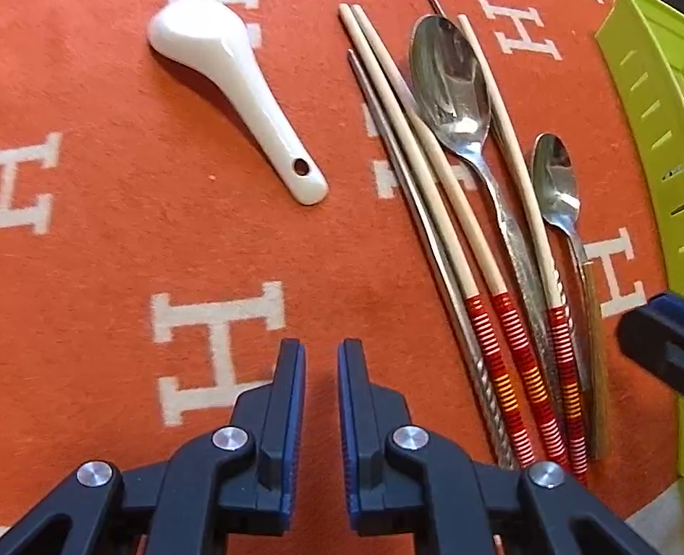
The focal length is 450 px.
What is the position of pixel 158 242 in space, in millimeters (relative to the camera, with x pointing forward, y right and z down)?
(150, -66, -12)

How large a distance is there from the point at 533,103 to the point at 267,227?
0.152 m

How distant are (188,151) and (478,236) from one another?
0.389 feet

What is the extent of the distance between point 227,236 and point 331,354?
0.183 ft

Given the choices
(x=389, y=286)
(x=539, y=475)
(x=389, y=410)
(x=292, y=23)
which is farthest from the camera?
(x=292, y=23)

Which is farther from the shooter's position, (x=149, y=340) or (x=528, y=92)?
(x=528, y=92)

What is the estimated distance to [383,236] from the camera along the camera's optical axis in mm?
168

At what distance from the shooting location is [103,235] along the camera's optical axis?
0.479ft

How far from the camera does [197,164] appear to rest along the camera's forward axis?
160mm

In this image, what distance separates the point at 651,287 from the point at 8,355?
29.0 centimetres

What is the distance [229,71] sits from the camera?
0.156 m

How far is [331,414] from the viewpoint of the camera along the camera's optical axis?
14.9 centimetres

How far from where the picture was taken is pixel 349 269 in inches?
6.39

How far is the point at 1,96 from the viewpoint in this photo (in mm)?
147

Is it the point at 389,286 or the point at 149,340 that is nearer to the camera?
the point at 149,340

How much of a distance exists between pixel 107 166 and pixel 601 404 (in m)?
0.224

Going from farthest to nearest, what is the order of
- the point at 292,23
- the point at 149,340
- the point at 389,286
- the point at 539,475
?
the point at 292,23
the point at 389,286
the point at 149,340
the point at 539,475

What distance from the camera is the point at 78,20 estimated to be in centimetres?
16.4

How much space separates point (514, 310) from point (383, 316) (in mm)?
53

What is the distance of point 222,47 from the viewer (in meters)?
0.155

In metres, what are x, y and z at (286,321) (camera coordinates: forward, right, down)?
(0.153, -0.019, 0.015)

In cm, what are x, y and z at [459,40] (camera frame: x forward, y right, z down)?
(17.2, 5.4, -10.3)

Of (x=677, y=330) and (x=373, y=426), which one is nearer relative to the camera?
(x=373, y=426)
